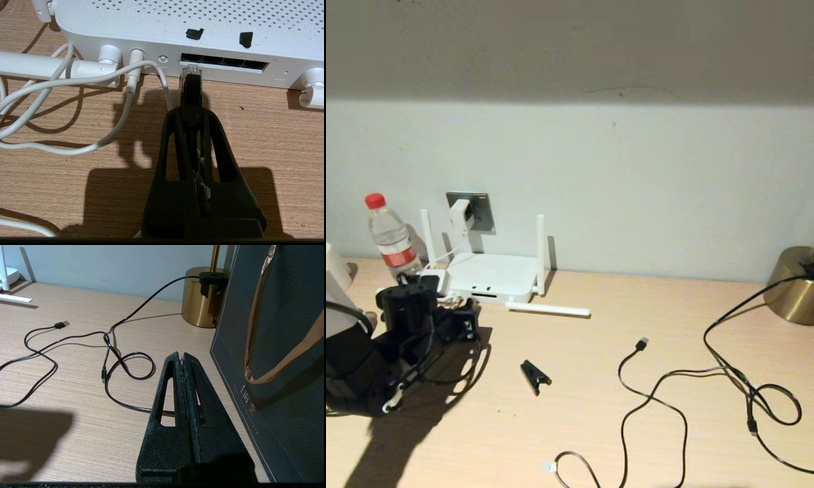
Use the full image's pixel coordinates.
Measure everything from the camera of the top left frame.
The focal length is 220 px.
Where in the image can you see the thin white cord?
(56, 85)

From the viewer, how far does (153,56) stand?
14.3 centimetres

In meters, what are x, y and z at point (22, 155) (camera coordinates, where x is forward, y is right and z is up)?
(0.138, -0.085, -0.021)

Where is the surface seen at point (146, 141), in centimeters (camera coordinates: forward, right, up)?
(14.2, -1.0, -1.3)

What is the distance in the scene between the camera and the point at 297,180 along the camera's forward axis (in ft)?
0.446

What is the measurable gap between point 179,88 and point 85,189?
3.54 inches

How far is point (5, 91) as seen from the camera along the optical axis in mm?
150

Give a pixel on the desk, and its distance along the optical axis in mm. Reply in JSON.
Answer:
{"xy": [310, 151], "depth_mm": 143}

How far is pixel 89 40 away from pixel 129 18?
27 millimetres

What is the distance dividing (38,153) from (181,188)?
101mm

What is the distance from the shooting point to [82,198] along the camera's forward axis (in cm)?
12.8

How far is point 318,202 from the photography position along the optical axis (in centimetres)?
13.1

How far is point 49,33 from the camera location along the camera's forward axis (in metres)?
0.172

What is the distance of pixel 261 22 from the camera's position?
13.8 centimetres

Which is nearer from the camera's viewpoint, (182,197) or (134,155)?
(182,197)

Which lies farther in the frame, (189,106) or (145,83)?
(145,83)

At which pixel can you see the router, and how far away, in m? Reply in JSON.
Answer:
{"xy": [211, 20], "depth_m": 0.137}

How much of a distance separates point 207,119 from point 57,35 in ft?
0.442

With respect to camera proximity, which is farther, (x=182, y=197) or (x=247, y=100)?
(x=247, y=100)

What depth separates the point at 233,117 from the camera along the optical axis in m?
0.152
